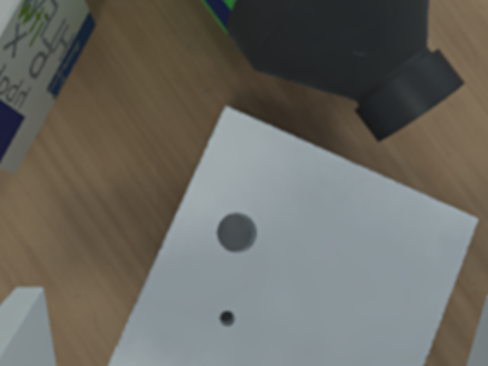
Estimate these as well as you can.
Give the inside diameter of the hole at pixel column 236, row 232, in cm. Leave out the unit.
1.2
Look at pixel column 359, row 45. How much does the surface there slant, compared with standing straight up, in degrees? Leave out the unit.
42
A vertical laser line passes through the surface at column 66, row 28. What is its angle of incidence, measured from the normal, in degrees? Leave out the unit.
90
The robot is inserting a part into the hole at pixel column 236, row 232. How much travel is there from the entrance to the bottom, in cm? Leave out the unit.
1.2
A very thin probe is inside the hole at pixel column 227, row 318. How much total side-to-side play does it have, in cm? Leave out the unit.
0.4
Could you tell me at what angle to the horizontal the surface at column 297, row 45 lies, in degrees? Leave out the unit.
68
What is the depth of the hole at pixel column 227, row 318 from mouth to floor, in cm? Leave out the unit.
0.7
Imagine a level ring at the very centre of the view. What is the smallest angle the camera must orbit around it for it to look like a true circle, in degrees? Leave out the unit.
9
